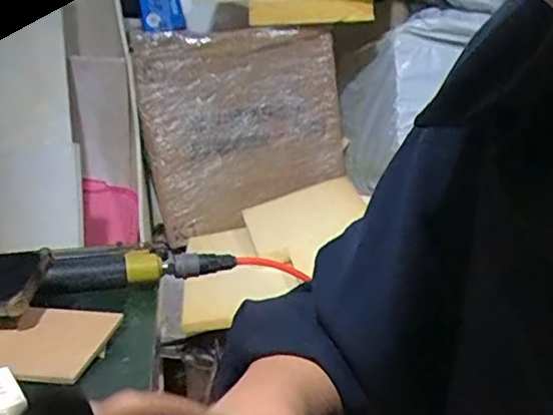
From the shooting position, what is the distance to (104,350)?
44.3cm

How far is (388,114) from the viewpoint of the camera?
5.053 ft

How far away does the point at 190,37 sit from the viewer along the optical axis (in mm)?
1321

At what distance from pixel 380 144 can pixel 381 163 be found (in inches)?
2.51

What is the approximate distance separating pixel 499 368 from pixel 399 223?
0.083 metres

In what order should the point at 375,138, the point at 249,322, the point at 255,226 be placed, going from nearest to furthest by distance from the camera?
the point at 249,322
the point at 255,226
the point at 375,138

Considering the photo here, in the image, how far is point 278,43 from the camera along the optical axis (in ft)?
4.535

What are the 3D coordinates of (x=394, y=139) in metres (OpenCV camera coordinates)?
(0.311, -0.178, 1.553)

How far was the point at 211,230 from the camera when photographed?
1505 mm

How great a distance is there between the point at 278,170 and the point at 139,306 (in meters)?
0.976

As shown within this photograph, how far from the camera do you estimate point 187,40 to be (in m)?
1.319

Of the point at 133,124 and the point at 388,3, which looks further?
the point at 388,3

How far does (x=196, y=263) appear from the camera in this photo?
59.1 centimetres

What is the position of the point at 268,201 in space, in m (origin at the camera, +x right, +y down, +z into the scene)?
(-0.019, -0.014, 1.464)

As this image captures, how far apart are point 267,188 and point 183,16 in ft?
1.559

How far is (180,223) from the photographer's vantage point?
1489 millimetres

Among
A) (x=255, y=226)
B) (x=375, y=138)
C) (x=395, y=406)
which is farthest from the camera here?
(x=375, y=138)

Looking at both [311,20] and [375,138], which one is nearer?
[311,20]

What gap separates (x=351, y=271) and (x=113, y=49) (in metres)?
1.534

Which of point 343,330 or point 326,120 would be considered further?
point 326,120

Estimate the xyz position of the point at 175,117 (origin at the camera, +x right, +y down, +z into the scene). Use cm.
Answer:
(-23.7, -21.1, 138.6)

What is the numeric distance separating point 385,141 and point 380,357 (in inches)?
53.26

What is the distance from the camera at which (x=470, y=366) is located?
0.274m
